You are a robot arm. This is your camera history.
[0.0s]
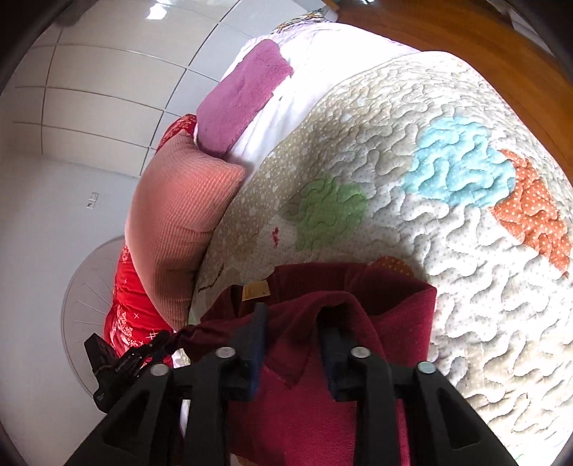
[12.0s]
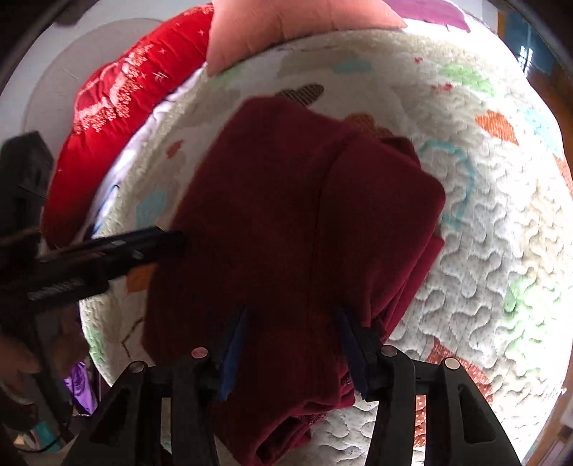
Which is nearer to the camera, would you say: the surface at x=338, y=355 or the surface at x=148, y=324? The surface at x=338, y=355.
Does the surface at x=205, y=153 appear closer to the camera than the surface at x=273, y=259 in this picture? No.
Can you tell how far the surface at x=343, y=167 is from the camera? 4.4 inches.
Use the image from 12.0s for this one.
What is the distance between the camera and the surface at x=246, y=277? 4.7 inches.
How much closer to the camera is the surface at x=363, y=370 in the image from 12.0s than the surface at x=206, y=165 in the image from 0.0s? 10.8 inches.
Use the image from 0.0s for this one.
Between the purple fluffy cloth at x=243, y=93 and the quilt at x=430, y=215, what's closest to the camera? The quilt.
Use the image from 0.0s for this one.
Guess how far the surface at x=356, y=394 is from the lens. 2.6 inches.
